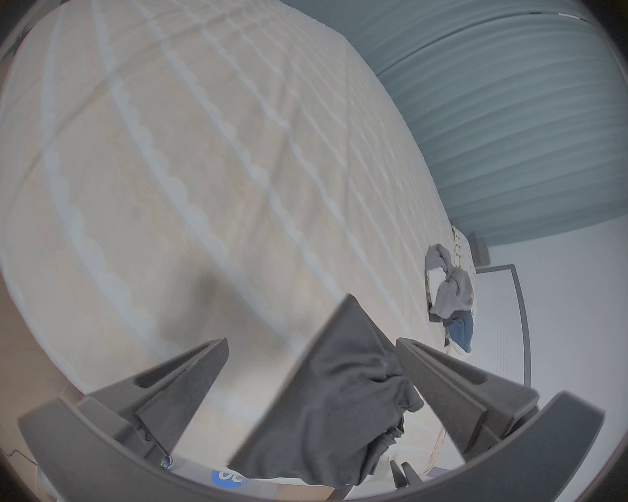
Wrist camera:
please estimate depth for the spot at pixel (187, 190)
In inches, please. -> Somewhere near 4.7 in.
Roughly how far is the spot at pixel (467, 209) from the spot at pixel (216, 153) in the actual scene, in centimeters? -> Around 180.9 cm.
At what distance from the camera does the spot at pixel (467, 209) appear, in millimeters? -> The spot at pixel (467, 209) sits about 1258 mm away.
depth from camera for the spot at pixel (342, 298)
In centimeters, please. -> The depth is 21.8 cm.
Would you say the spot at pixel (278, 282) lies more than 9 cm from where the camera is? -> yes
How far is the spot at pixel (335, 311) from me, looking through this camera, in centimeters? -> I'd estimate 20.6 cm.
